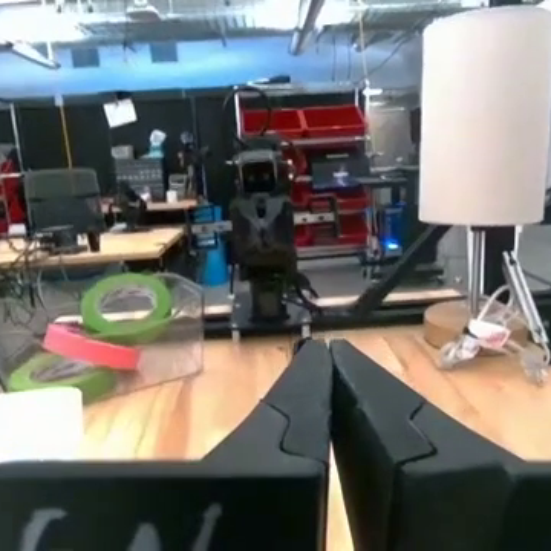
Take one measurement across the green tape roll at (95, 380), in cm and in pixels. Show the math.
Physical size ≈ 11.6 cm
Edges: (16, 370), (114, 385)
Size in the image = √((114 - 16)² + (385 - 370)²) = 99 px
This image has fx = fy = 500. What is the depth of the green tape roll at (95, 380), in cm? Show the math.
Distance from the camera = focal length × physical size / size in the image = 500 × 11.6 / 99 = 58.6 cm
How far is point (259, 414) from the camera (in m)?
0.071
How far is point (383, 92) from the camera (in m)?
4.789
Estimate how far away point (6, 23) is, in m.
4.650
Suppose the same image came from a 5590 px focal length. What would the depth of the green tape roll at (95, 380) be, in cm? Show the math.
Distance from the camera = focal length × physical size / size in the image = 5590 × 11.6 / 99 = 655.0 cm
